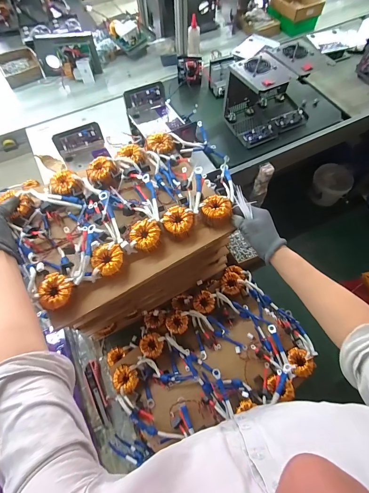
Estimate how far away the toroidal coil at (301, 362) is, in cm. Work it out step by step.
Edge pixels: (301, 348), (301, 377)
Physical size ≈ 6.8 cm
Apparent size = 377 - 348 = 29 px
Focal length ≈ 270 px
Distance from the camera = focal length × physical size / apparent size = 270 × 6.8 / 29 = 63.3 cm
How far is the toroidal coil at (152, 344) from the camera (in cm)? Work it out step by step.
Edge pixels: (153, 332), (153, 359)
Physical size ≈ 6.7 cm
Apparent size = 359 - 332 = 27 px
Distance from the camera = focal length × physical size / apparent size = 270 × 6.7 / 27 = 67.0 cm
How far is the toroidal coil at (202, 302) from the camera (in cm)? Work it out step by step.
Edge pixels: (204, 290), (204, 314)
Physical size ≈ 6.4 cm
Apparent size = 314 - 290 = 24 px
Distance from the camera = focal length × physical size / apparent size = 270 × 6.4 / 24 = 72.0 cm
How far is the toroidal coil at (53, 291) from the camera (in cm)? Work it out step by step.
Edge pixels: (55, 272), (55, 310)
Physical size ≈ 6.4 cm
Apparent size = 310 - 272 = 38 px
Distance from the camera = focal length × physical size / apparent size = 270 × 6.4 / 38 = 45.5 cm
